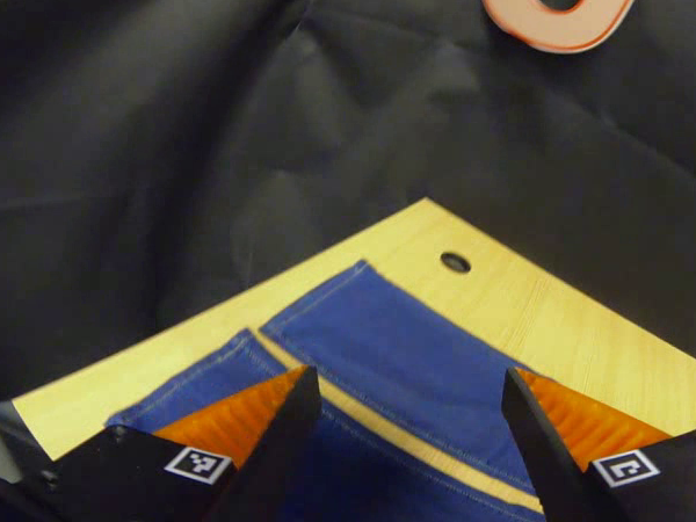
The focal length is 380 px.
depth to the surface at x=440, y=123 (inches): 26.9
depth to the surface at x=261, y=459 (inches): 3.7
depth to the surface at x=625, y=267 (inches): 22.1
depth to the surface at x=389, y=131 (inches): 29.4
depth to the surface at x=339, y=289 (inches): 19.9
depth to the surface at x=176, y=343 (inches): 14.0
lens-to-surface at x=384, y=44 distance (inches): 24.2
